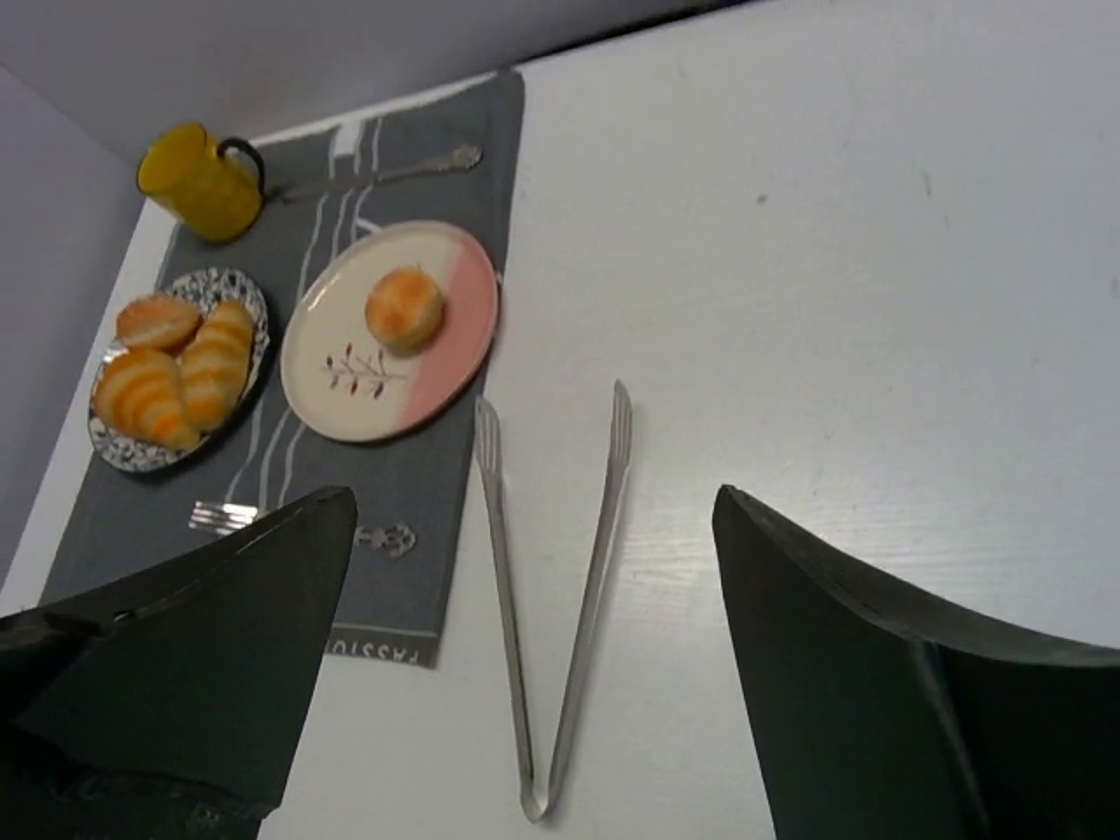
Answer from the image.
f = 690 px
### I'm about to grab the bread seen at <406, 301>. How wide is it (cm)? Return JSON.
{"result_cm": 6.3}

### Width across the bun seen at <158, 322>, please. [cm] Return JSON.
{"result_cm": 5.4}

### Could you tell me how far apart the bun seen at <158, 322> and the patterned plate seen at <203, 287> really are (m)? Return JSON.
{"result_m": 0.061}

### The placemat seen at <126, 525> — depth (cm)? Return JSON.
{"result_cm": 60.7}

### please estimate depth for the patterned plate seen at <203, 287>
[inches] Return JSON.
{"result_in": 26.8}

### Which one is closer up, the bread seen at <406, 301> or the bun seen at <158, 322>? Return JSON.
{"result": "bread"}

